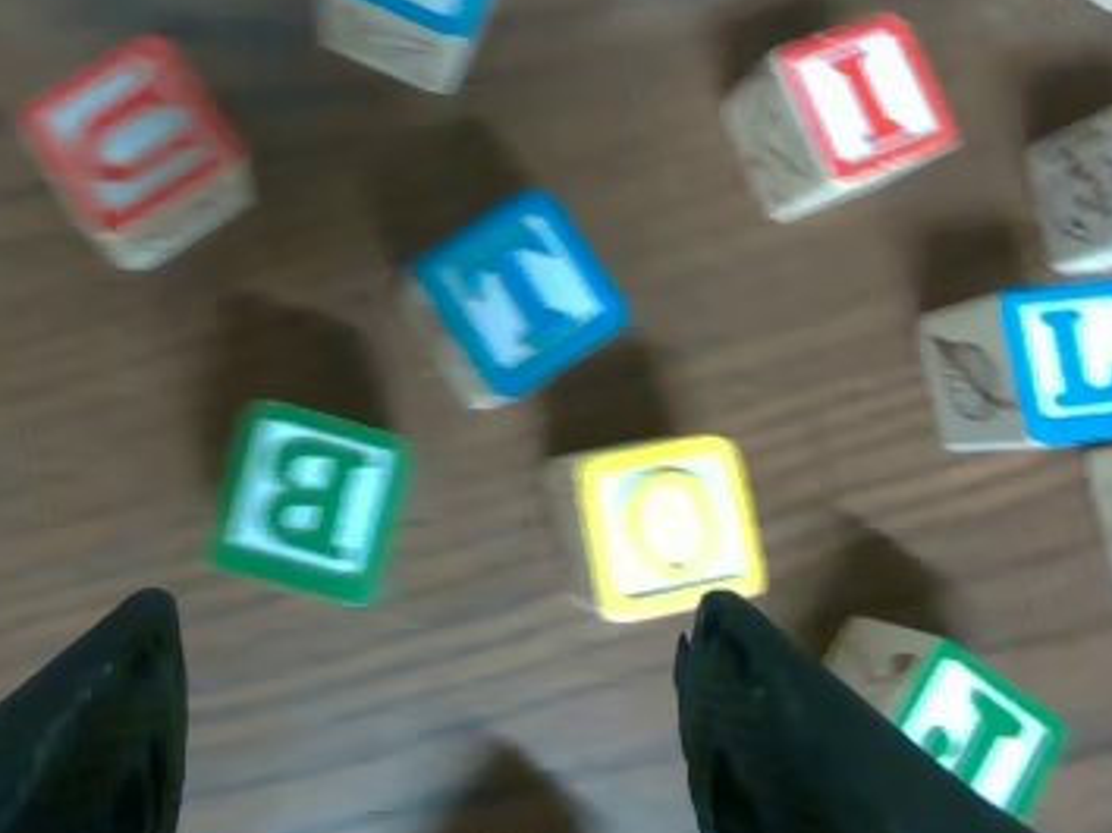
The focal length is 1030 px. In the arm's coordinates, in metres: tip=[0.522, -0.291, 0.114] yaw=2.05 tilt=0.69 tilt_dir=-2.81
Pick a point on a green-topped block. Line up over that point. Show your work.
Green-topped block: at (315, 466)
Where the gripper would land: (361, 592)
Gap right in the image: about -0.008 m
Gap up in the image: about 0.021 m
Image right, in the arm's axes = (cos(yaw), sin(yaw)) = (cos(2.05), sin(2.05)) = (-0.461, 0.887)
Image up, in the arm's axes = (-sin(yaw), cos(yaw)) = (-0.887, -0.461)
Move = gap right * image right + gap up * image up = -0.008 * (-0.461, 0.887) + 0.021 * (-0.887, -0.461) = (-0.015, -0.017) m
Target = tip + move = (0.522, -0.291) + (-0.015, -0.017) = (0.507, -0.308) m
Length of the move = sqrt((-0.015)^2 + (-0.017)^2) = 0.023 m
Lined up already (within 0.02 m)? 0.023 >= 0.02, so no
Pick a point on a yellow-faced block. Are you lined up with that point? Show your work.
Yellow-faced block: at (658, 495)
Where the gripper would land: (361, 592)
Gap right in the image: about 0.052 m
Gap up in the image: about 0.017 m
Image right, in the arm's axes = (cos(yaw), sin(yaw)) = (cos(2.05), sin(2.05)) = (-0.461, 0.887)
Image up, in the arm's axes = (-sin(yaw), cos(yaw)) = (-0.887, -0.461)
Move = gap right * image right + gap up * image up = 0.052 * (-0.461, 0.887) + 0.017 * (-0.887, -0.461) = (-0.039, 0.038) m
Target = tip + move = (0.522, -0.291) + (-0.039, 0.038) = (0.483, -0.253) m
Length of the move = sqrt((-0.039)^2 + 0.038^2) = 0.054 m
Lined up (within 0.02 m)? 0.054 >= 0.02, so no
